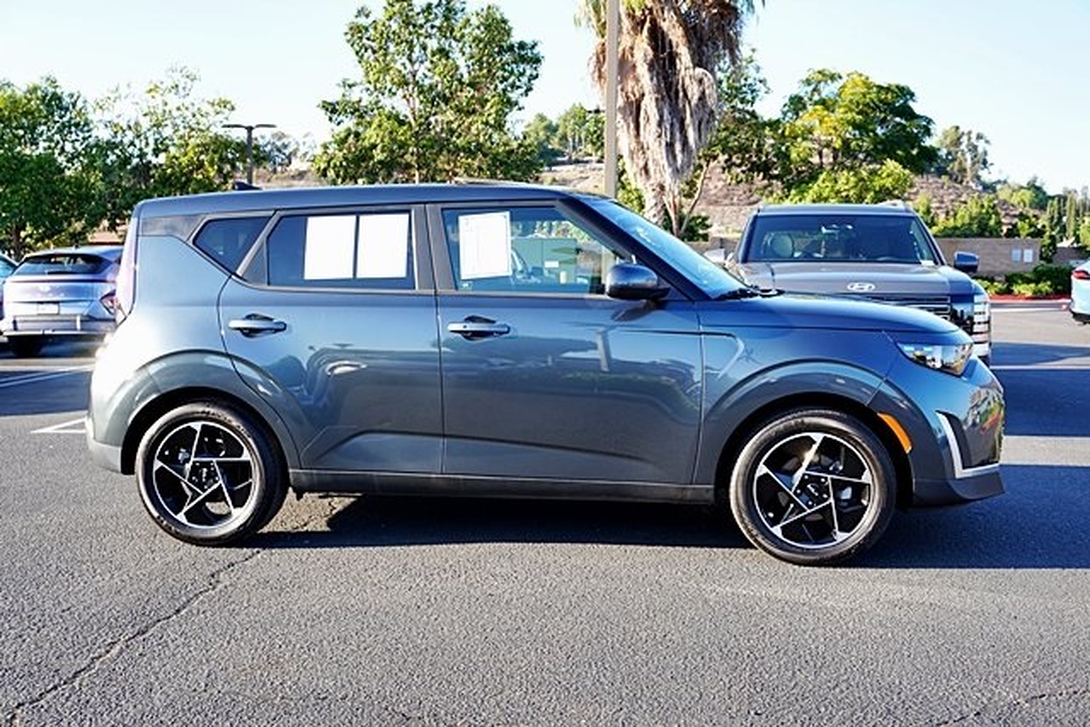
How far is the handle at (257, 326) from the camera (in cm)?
467.5
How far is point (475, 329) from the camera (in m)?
4.542
